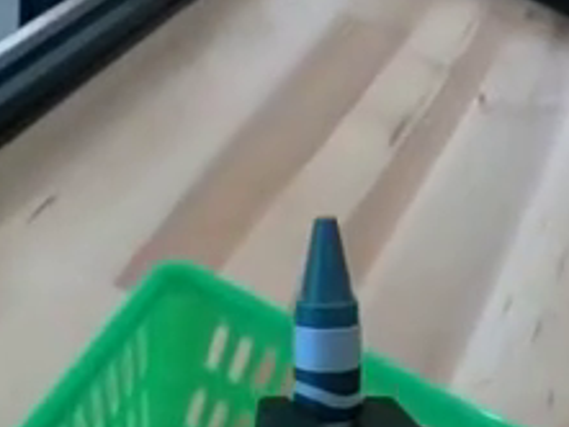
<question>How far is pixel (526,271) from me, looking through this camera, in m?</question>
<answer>0.327 meters</answer>
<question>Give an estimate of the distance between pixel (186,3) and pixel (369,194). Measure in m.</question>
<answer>0.142 meters</answer>
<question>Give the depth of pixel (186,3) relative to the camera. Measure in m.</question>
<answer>0.411 meters</answer>
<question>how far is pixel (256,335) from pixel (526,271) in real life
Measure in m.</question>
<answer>0.157 meters</answer>
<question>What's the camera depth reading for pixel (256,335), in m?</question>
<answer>0.207 meters</answer>
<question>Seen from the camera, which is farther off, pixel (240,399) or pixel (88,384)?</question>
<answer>pixel (240,399)</answer>
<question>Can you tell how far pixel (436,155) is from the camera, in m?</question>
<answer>0.369 meters</answer>
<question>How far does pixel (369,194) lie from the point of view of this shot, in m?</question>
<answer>0.341 meters</answer>
